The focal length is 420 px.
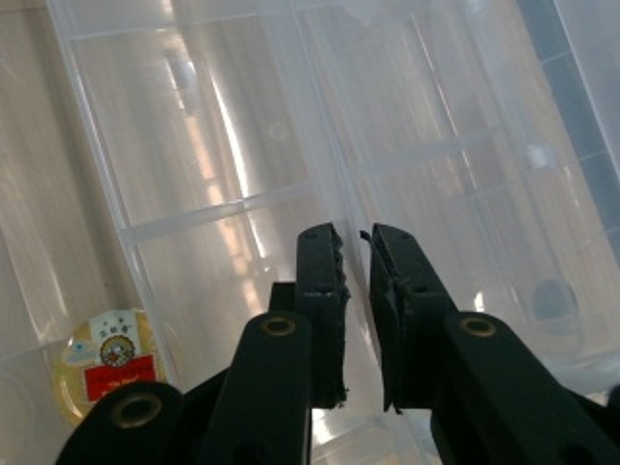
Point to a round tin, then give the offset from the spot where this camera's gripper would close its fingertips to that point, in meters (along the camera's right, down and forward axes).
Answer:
[107,361], offset (-0.124, 0.066, 0.125)

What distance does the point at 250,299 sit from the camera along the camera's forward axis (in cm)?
28.7

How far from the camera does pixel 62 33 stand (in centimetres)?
28.5

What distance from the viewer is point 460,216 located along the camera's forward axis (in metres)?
0.32

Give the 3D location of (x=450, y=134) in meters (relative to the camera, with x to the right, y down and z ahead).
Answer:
(0.111, -0.077, 0.331)

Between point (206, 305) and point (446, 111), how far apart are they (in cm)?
23.5

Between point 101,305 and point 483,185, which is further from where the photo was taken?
point 483,185

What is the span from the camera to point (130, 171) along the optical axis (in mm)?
283

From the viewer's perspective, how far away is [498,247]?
1.068ft

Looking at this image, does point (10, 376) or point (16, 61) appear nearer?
point (10, 376)

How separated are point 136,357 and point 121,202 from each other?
0.10m

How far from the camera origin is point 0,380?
23.6cm

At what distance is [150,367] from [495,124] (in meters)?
0.31

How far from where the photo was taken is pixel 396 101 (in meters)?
0.33

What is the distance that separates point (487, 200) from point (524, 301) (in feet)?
0.27

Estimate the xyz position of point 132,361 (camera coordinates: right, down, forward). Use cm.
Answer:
(-10.1, 7.3, 24.0)

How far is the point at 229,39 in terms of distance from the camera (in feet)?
1.03
